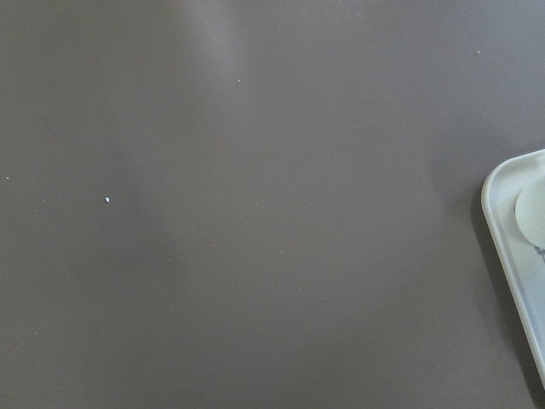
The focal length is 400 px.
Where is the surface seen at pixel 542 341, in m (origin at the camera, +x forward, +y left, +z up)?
(0.302, -0.207, -0.103)

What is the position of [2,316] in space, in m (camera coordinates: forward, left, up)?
(0.286, 0.196, -0.080)

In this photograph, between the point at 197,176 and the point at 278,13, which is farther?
the point at 278,13

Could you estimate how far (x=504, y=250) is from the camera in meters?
0.304

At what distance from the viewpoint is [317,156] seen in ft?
1.029

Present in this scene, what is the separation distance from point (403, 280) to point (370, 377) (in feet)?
0.248

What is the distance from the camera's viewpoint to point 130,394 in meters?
0.284

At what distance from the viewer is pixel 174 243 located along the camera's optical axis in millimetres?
299

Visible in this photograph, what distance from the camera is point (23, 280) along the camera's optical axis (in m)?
0.290

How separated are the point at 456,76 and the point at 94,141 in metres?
0.298

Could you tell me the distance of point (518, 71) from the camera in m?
0.333

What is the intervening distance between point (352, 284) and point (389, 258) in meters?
0.036

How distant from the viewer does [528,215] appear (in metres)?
0.299

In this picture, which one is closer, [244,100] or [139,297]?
[139,297]

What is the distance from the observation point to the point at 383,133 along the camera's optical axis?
0.319 meters

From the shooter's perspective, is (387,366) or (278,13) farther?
(278,13)

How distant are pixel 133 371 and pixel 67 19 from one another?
279mm

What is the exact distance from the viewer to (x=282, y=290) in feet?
0.981

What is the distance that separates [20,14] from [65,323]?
0.246m

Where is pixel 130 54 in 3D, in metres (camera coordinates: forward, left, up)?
(0.316, 0.114, 0.121)

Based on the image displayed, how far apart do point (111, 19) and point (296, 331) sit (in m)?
0.287
